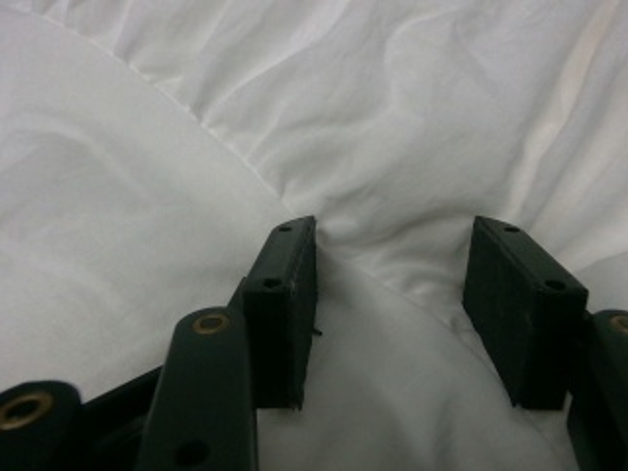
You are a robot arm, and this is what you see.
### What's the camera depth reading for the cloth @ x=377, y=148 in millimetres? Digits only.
137

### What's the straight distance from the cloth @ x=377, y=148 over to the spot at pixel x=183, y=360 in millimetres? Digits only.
94

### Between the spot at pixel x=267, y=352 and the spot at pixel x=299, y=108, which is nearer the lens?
spot at pixel x=267, y=352

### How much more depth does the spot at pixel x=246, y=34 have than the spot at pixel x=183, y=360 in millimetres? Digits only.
110

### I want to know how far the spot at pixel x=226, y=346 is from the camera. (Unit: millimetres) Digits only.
68

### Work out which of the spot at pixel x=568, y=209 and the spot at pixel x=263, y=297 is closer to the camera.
spot at pixel x=263, y=297

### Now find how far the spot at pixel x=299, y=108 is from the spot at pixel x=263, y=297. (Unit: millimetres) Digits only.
102

